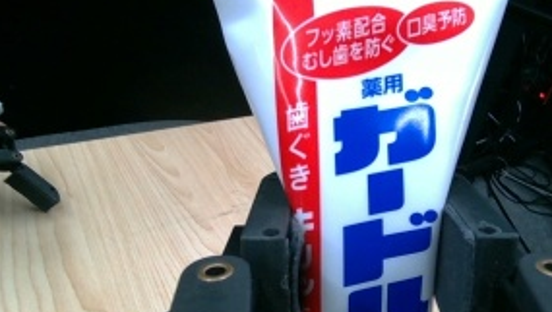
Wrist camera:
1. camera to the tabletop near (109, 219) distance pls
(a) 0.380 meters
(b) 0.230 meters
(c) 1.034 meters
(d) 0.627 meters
(a)
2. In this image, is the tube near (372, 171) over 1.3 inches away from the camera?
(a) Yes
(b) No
(a)
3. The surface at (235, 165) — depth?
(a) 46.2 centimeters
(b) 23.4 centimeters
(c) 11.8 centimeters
(a)
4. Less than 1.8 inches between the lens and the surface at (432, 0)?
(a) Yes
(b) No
(b)
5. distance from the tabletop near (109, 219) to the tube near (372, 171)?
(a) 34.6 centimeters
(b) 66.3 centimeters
(a)
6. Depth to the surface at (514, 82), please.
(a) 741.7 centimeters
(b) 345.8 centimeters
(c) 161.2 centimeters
(c)
